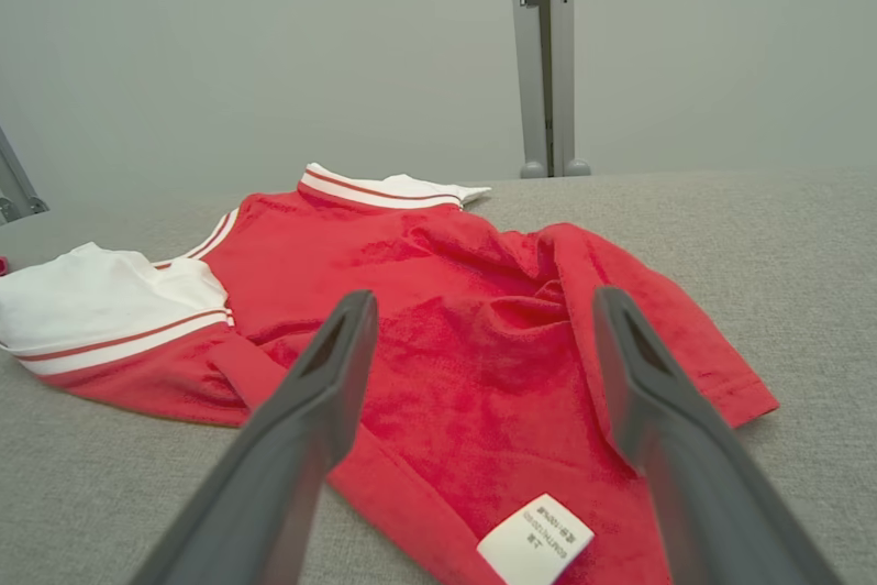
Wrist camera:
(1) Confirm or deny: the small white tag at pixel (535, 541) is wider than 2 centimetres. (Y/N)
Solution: Y
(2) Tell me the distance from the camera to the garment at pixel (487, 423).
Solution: roughly 23.7 centimetres
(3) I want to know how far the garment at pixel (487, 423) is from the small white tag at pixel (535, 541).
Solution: roughly 6.3 centimetres
